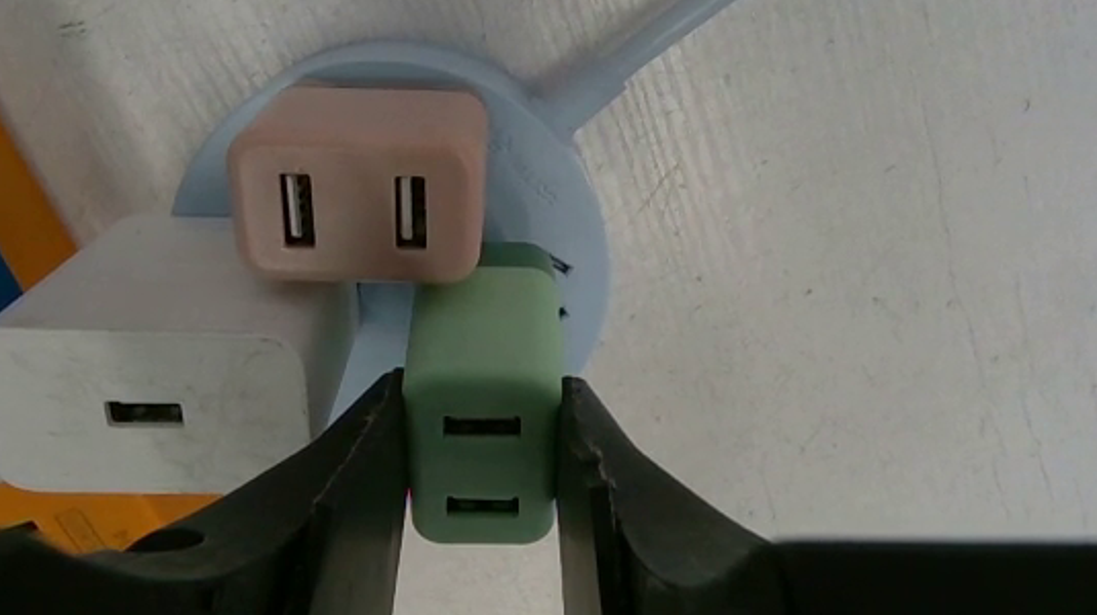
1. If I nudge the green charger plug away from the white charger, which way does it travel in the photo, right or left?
Right.
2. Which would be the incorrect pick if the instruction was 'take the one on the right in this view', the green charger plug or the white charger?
The white charger.
